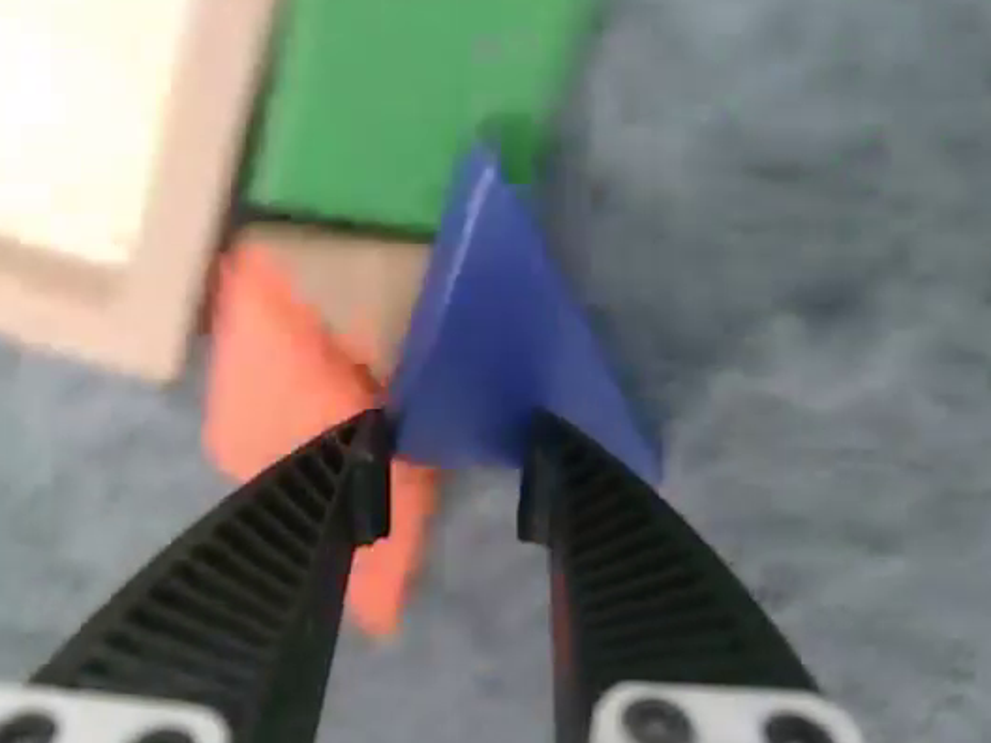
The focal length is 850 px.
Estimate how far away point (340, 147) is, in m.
0.113
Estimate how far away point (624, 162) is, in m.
0.114
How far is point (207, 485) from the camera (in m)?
0.143
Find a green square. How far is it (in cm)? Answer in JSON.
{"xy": [417, 42], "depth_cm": 10.6}
